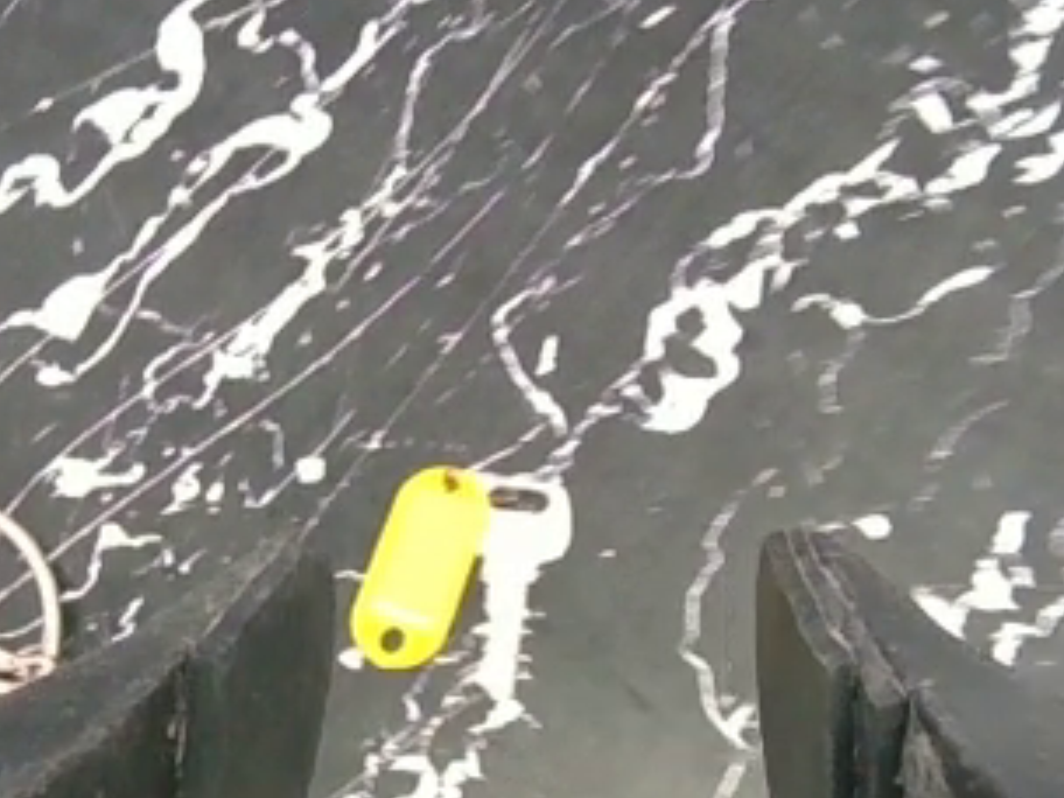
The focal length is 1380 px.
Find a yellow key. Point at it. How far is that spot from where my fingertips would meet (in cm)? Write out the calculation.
Where the fingertips would meet: at (543, 553), depth ≈ 14.9 cm
Yellow key: at (442, 509), depth ≈ 32.2 cm
Ahead = object depth - fingertip depth = 32.2 - 14.9 = 17.3 cm
Right of the fingertips ≈ -3.3 cm
Down from the fingertips ≈ 0.9 cm
Distance = sqrt(ahead^2 + right^2 + down^2) = sqrt(17.3^2 + (-3.3)^2 + 0.9^2) = 17.6 cm
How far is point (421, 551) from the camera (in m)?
0.318
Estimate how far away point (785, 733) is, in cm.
13.2
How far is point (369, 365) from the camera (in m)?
0.346
